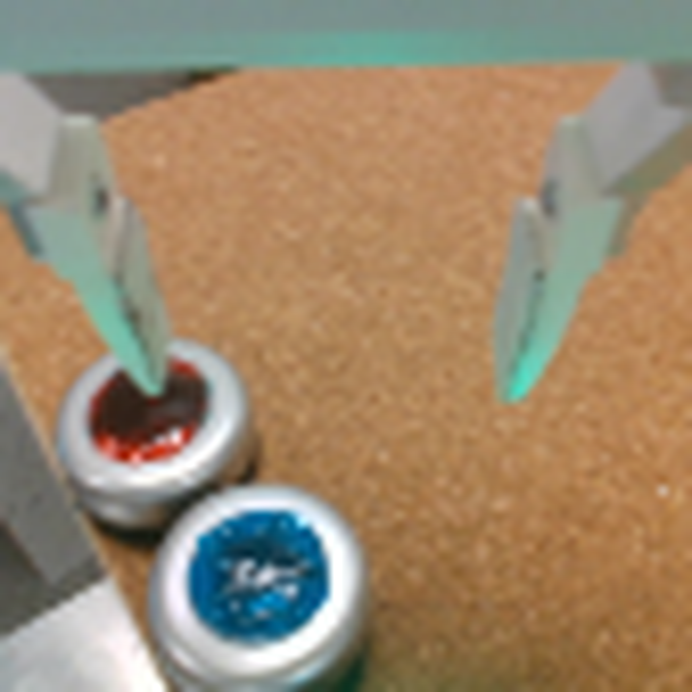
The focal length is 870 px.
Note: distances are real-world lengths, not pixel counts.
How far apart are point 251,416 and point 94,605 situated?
52.8cm

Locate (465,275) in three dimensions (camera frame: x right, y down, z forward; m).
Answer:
(0.050, -0.032, 0.392)

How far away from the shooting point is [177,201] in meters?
0.43

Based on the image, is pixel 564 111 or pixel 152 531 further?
pixel 564 111

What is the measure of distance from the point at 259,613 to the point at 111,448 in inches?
3.17

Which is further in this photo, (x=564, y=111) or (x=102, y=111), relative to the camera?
(x=102, y=111)

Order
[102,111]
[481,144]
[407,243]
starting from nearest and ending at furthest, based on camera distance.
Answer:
[407,243], [481,144], [102,111]

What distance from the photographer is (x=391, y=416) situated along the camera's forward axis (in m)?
0.35

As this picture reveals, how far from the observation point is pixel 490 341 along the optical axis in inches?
14.51

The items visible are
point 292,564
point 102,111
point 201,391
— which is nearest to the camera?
point 292,564

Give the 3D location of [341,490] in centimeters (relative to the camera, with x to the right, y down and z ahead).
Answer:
(-0.5, 5.4, 32.7)

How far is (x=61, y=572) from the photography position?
1.71m

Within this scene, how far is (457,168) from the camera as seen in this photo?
437 mm

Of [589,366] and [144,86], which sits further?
[144,86]

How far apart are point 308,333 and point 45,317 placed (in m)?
0.12

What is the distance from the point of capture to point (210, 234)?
0.41 meters

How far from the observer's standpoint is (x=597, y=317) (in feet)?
1.23

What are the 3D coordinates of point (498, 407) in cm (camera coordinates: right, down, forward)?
(5.8, 2.4, 34.8)

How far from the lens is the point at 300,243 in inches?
16.10

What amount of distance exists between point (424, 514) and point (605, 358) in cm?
10.6

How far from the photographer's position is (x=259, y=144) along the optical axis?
454 millimetres

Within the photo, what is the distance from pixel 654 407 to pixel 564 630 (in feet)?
0.33

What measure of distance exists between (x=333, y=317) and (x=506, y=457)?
9.9cm
